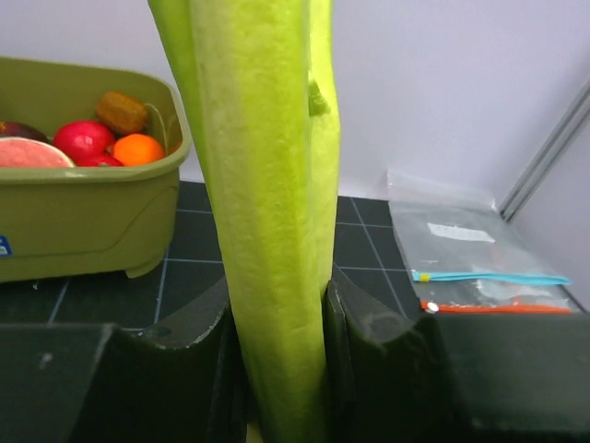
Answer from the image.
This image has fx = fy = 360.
Looking at the olive bin near (93,217) and the leek stalk near (272,212), the one further back is the olive bin.
Looking at pixel (230,61) and pixel (121,201), the one further back is pixel (121,201).
Looking at pixel (576,161) and pixel (217,169), the one further back is pixel (576,161).
Looking at pixel (148,231) and pixel (403,85), the one further back is pixel (403,85).
